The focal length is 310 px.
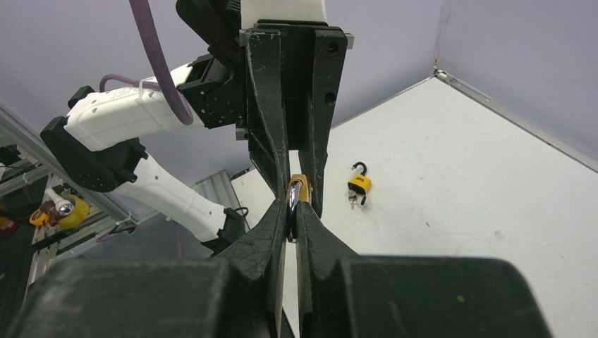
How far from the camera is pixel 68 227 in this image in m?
0.88

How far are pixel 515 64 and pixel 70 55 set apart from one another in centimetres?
96.6

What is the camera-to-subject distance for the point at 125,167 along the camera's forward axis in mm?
443

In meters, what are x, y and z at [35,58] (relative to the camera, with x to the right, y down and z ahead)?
(-0.475, -0.201, 0.550)

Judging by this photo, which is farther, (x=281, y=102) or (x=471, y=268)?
(x=281, y=102)

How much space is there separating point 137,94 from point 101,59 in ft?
1.11

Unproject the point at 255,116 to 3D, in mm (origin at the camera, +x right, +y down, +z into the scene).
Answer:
(-31, -38, 227)

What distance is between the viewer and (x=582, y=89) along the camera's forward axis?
2.025 feet

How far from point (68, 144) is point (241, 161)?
534mm

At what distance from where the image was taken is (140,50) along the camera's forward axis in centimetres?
60.9

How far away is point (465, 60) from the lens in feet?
2.82

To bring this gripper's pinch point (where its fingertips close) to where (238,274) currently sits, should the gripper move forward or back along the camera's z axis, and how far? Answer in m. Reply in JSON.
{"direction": "back", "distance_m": 0.109}

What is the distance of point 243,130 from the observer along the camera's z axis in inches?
9.81

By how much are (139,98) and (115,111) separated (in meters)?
0.04

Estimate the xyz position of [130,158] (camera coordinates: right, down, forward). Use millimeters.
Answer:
(-246, -15, 450)

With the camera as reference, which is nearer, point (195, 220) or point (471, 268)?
point (471, 268)

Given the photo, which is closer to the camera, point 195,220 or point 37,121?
point 195,220

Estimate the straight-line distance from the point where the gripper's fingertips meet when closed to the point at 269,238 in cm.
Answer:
5.5

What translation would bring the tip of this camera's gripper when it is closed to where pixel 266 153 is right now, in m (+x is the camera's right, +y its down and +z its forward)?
(-0.019, -0.029, 0.078)

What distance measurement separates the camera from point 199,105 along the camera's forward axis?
0.32 m

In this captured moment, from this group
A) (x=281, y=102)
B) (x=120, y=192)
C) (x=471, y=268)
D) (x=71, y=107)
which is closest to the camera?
(x=471, y=268)

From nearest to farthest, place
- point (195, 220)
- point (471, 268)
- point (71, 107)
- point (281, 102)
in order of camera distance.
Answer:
1. point (471, 268)
2. point (281, 102)
3. point (71, 107)
4. point (195, 220)

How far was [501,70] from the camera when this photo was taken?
2.529 ft

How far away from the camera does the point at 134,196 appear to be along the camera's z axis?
1.553 feet

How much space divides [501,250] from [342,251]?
633mm

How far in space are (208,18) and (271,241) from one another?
22.8cm

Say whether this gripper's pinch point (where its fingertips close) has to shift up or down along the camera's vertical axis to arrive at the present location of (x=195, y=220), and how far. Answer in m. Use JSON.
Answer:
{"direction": "down", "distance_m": 0.074}
